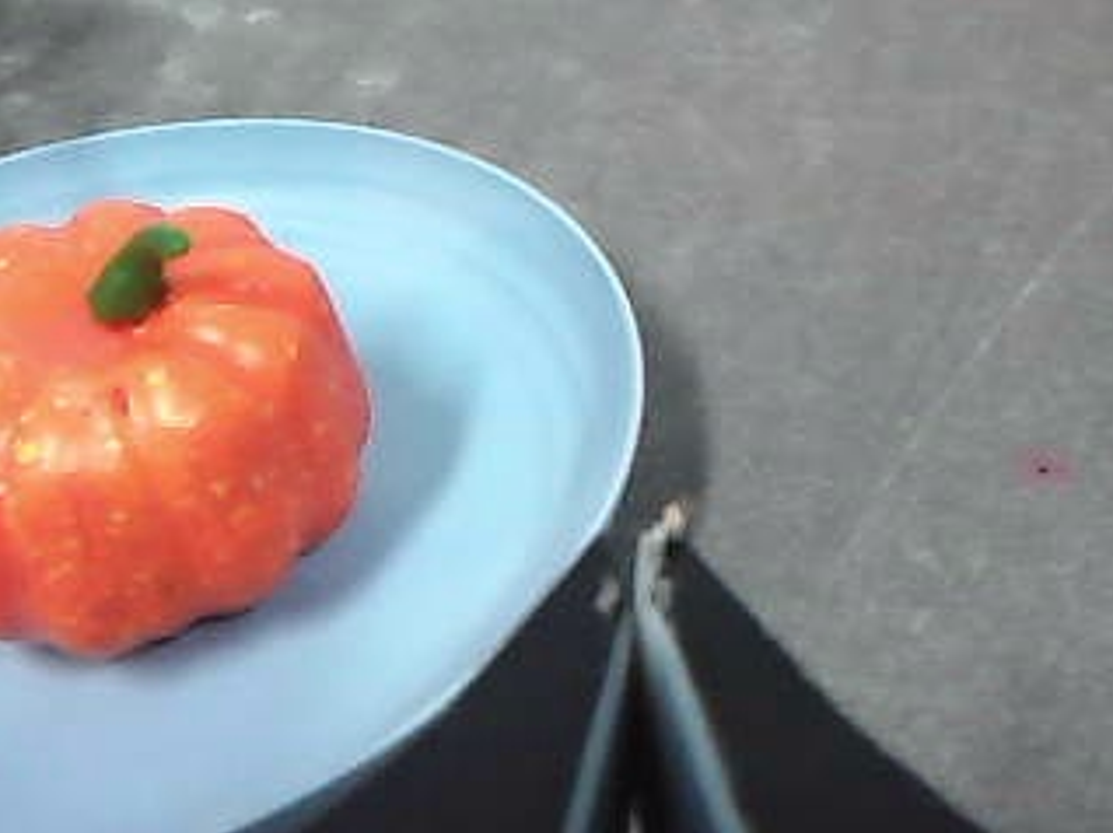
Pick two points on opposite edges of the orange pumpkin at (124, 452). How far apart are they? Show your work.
Actual span ≈ 7.4 cm
Edge pixels: (42, 229), (188, 624)
Span in pixels = sqrt((188 - 42)^2 + (624 - 229)^2) = 421 px
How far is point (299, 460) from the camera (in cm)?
26.0
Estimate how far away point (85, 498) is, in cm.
23.8
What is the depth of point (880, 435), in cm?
30.5
